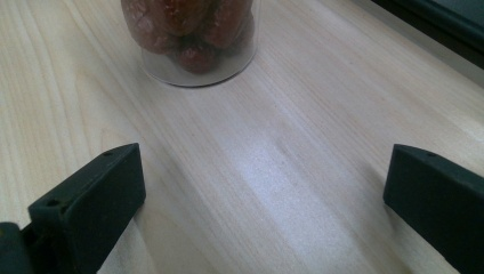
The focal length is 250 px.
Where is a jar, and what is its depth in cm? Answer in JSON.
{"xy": [194, 35], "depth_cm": 10.0}
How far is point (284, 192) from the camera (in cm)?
9.7
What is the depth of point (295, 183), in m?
0.099
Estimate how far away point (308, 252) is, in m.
0.087
